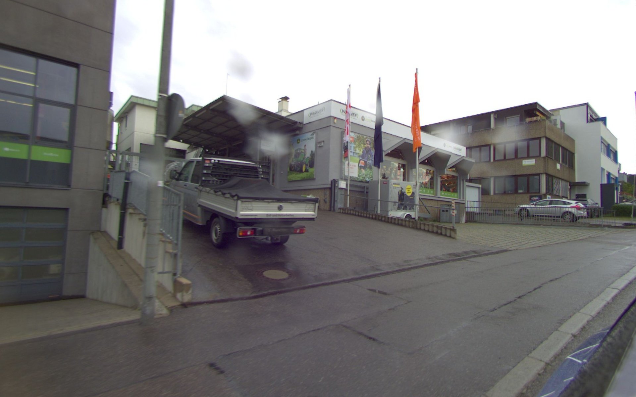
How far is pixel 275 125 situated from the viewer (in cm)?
2018

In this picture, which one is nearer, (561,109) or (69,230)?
(69,230)

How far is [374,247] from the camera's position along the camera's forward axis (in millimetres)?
8779

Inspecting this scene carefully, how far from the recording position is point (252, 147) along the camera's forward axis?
23.5m

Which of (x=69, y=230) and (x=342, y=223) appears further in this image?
(x=342, y=223)

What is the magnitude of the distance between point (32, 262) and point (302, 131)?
1343 centimetres

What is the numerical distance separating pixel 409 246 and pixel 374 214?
5.48m

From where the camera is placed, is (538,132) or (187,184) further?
(538,132)

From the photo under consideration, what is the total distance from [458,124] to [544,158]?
9.64 meters

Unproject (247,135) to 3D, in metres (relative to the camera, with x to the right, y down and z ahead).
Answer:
(-4.59, -3.99, 22.79)

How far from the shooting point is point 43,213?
919 centimetres

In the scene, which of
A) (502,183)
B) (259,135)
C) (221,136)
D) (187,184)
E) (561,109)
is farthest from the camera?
(561,109)

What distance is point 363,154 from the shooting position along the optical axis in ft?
60.9

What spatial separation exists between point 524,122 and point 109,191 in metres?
33.8

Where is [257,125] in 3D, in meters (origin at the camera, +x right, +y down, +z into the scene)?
(-3.48, -4.11, 20.34)

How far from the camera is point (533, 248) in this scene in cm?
1013

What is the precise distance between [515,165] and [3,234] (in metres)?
35.6

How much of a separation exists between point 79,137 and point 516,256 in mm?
12608

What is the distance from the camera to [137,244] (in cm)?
673

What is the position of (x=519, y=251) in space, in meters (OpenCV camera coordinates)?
(5.85, 1.55, 9.33)

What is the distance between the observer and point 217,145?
26.8 metres

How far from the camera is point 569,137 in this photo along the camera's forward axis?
1322 inches

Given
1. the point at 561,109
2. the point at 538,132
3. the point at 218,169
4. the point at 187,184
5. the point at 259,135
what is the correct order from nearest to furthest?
the point at 218,169
the point at 187,184
the point at 259,135
the point at 538,132
the point at 561,109
